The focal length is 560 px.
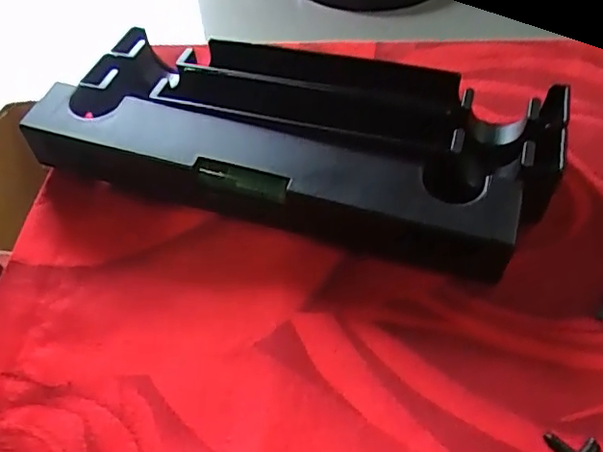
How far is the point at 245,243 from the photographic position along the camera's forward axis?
218mm

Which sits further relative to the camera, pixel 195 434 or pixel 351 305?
pixel 351 305

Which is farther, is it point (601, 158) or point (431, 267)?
point (601, 158)

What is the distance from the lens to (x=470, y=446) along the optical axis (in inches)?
6.59

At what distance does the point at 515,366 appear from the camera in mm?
184

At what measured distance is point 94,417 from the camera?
0.18 meters

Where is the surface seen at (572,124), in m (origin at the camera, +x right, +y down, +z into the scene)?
(0.116, -0.043, 0.242)

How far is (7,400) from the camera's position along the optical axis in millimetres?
179

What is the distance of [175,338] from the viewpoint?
19.6 centimetres

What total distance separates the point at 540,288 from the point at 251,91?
140 millimetres

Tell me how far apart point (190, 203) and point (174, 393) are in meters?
0.08

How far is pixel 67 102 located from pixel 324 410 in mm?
158

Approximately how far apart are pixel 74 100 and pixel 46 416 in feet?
0.41

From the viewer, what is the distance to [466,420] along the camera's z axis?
0.17 meters

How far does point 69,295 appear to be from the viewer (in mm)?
204

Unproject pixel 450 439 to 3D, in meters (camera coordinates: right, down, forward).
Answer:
(0.045, 0.064, 0.169)

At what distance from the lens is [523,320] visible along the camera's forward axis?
0.19m

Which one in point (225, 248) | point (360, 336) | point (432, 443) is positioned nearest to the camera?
point (432, 443)

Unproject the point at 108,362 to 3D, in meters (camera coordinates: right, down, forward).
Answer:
(-0.066, 0.046, 0.189)

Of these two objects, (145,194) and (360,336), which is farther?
(145,194)

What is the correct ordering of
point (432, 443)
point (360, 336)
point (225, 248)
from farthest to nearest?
point (225, 248) → point (360, 336) → point (432, 443)

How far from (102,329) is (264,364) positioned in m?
0.06

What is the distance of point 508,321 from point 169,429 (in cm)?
11.8
